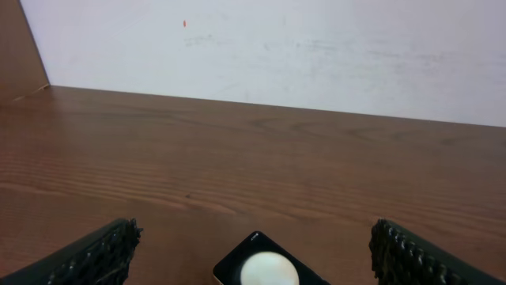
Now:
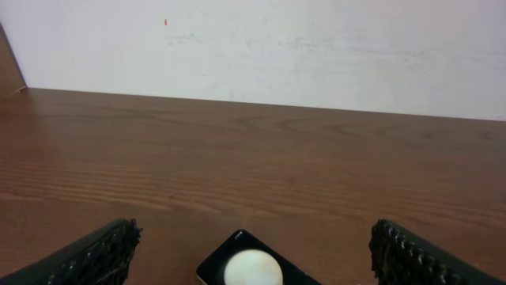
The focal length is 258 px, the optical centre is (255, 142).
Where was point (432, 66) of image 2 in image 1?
[453, 71]
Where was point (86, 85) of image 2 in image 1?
[105, 83]
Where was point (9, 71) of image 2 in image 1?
[34, 69]
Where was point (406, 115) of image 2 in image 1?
[424, 120]
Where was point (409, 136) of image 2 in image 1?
[427, 142]
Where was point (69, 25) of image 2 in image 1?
[92, 26]
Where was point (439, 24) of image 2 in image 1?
[462, 28]
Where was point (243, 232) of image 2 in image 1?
[259, 234]
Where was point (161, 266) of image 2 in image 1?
[178, 264]
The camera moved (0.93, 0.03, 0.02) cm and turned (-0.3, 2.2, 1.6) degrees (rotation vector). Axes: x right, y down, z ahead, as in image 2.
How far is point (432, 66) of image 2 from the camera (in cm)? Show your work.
Same point in image 1: (453, 71)
Lens distortion: small
Corrected for the turn = (453, 71) rotated by (0.3, -2.2, -1.6) degrees = (436, 66)
Parallax in x = 436 - 432 = 4 px, too small to triangulate
Estimated depth ~ 56.8 cm
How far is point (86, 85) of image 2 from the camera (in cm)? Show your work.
Same point in image 1: (105, 83)
Lens distortion: small
Corrected for the turn = (105, 83) rotated by (0.3, -2.2, -1.6) degrees = (90, 85)
Parallax in x = 90 - 86 = 4 px, too small to triangulate
Estimated depth ~ 60.4 cm
